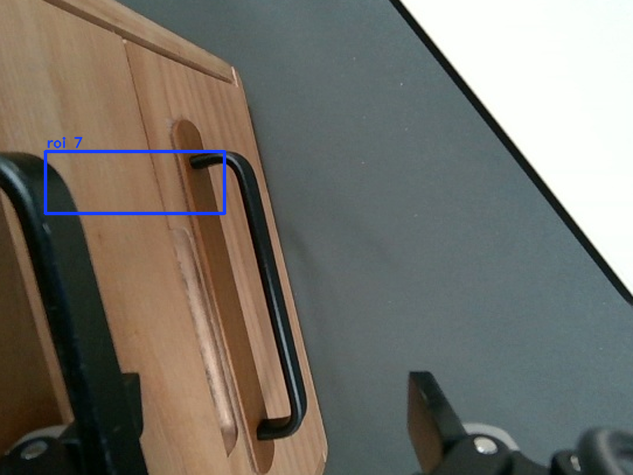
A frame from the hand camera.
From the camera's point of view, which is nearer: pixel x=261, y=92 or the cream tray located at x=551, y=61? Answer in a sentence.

That's the cream tray located at x=551, y=61.

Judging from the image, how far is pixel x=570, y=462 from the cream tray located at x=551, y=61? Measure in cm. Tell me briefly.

Somewhere around 30.6 cm.

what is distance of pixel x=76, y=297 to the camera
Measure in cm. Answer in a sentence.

I'd say 10.8 cm.

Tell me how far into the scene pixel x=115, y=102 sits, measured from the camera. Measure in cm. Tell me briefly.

Roughly 19.5 cm.

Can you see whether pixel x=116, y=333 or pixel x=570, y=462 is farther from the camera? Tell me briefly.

Looks like pixel x=116, y=333.

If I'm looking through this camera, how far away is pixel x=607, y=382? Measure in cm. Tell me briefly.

Roughly 35.2 cm.

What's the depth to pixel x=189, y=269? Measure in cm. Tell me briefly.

Roughly 23.1 cm.

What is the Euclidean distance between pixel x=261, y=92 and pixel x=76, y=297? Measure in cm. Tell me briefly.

Estimated: 29.4 cm.

